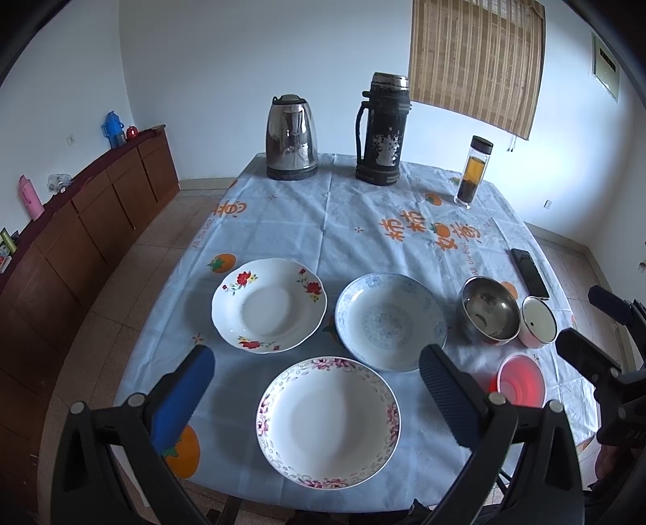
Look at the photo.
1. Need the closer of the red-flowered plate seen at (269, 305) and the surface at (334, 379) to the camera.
the surface at (334, 379)
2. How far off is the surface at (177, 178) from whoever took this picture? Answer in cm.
218.7 cm
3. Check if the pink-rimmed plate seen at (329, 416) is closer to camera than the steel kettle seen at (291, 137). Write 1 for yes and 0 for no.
1
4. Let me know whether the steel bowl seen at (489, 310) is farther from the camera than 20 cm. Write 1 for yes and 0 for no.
1
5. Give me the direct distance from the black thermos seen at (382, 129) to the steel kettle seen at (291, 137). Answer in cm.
24.9 cm
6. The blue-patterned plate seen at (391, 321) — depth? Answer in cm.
37.4 cm
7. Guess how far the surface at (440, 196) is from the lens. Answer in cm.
65.3 cm
